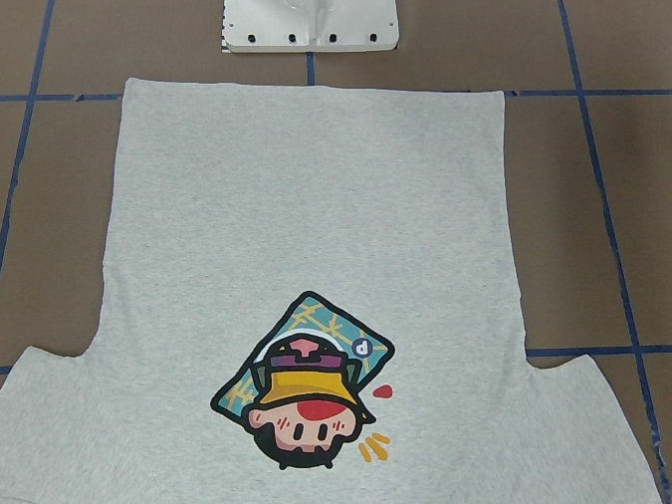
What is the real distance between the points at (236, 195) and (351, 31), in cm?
32.4
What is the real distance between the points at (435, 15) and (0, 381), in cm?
80.1
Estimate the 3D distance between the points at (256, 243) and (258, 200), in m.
0.064
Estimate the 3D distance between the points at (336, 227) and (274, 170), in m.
0.120
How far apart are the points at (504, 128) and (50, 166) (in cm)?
63.1
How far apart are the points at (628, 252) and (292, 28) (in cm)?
58.3
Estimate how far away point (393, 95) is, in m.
1.006
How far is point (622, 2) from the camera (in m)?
1.112
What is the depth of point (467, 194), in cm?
93.5
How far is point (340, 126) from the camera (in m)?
0.972
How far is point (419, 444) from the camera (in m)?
0.795
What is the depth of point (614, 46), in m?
1.067
